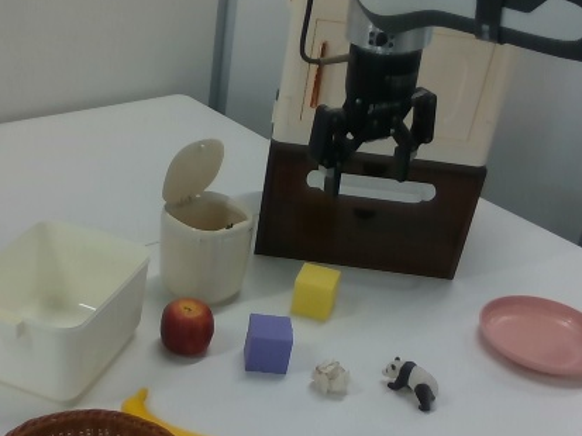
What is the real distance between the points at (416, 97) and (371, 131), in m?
0.071
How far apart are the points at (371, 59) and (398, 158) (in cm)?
15.5
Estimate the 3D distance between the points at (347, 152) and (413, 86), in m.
0.097
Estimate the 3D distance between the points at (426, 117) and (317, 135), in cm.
13.1
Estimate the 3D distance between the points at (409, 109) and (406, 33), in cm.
11.3
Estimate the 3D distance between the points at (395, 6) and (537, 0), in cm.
12.1
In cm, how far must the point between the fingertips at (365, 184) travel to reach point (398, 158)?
4.9
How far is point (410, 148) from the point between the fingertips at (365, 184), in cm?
6.4
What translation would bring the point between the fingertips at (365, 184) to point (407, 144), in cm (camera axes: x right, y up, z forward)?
4.3, 4.3, -2.4
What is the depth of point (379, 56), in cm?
88.8
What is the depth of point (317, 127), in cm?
92.4
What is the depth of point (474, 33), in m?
0.680
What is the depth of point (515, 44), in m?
0.660
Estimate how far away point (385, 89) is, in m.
0.885
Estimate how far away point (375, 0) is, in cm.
72.1
